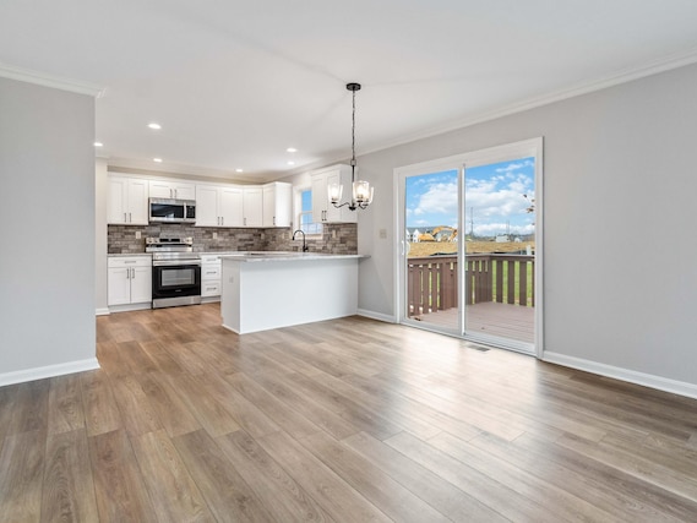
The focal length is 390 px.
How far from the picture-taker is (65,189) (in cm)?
331

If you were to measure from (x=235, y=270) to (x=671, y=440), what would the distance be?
4.31m

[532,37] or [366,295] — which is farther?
[366,295]

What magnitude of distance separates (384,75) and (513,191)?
1836 mm

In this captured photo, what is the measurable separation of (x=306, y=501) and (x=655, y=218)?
3190 millimetres

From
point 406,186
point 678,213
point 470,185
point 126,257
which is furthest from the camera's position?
point 126,257

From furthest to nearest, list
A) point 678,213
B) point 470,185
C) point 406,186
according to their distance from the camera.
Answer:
point 406,186, point 470,185, point 678,213

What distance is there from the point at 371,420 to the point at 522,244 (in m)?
2.52

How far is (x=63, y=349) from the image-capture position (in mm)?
3338

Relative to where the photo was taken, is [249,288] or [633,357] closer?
[633,357]

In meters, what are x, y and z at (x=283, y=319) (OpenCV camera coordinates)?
(-0.86, 0.77, 5.15)

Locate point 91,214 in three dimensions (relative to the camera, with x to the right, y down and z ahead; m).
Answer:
(-2.26, -0.41, 3.41)

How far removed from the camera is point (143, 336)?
15.3ft

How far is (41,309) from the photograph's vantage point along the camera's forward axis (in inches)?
127

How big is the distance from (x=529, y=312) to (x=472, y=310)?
67 cm

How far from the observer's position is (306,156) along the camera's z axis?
242 inches

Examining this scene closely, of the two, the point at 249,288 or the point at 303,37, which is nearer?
the point at 303,37

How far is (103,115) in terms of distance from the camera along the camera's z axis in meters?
4.24

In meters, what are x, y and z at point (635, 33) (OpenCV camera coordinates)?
(1.90, -1.51, 2.54)

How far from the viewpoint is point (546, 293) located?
3.66m

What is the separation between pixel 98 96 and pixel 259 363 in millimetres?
2880

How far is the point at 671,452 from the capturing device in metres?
2.08

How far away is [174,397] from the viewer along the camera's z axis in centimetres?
284
